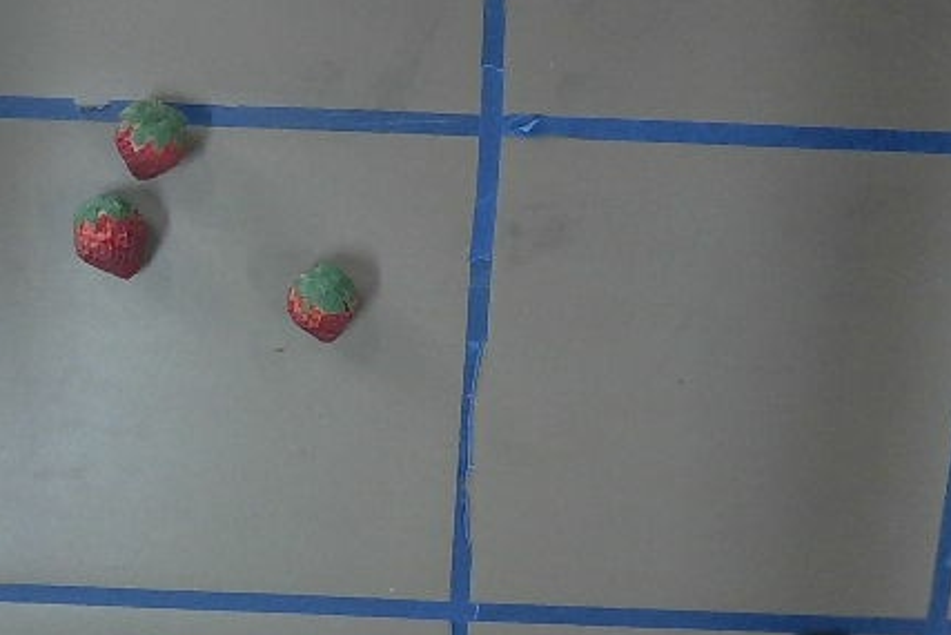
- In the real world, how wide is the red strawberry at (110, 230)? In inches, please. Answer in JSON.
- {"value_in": 1.3}
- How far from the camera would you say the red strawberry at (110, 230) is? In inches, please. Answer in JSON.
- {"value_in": 17.9}
